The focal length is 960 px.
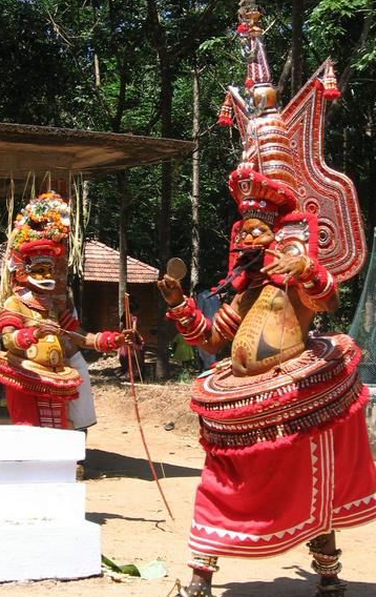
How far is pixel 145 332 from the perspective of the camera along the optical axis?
26.7 m

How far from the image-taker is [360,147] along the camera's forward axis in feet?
69.4

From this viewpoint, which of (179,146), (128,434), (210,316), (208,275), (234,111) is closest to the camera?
(234,111)

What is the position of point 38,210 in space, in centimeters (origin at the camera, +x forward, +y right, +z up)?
(741, -116, 68)

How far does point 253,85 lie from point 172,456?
6.36 metres

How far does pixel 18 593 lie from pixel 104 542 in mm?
1437

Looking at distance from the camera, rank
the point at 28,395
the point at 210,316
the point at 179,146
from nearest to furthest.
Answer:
the point at 28,395 < the point at 179,146 < the point at 210,316

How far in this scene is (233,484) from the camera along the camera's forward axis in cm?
482

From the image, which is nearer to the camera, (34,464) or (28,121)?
(34,464)

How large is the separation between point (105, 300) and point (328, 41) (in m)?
13.9

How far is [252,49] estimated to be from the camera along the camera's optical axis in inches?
222

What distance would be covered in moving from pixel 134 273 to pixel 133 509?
59.0 feet

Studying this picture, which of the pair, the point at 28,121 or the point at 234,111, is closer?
the point at 234,111

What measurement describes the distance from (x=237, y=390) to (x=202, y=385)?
37 cm

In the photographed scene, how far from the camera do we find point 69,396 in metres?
7.47

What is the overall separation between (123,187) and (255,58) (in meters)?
10.8

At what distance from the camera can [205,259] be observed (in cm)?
2508

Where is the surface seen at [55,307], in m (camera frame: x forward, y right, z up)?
(7.62, -1.06, -0.07)

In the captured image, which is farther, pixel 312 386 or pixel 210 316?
pixel 210 316

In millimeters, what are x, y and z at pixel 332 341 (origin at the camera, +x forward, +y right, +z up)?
(5044, 761, -224)

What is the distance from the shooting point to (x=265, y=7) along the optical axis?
51.1 ft

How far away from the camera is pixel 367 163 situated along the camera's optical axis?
71.0 feet

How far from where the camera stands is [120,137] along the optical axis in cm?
857
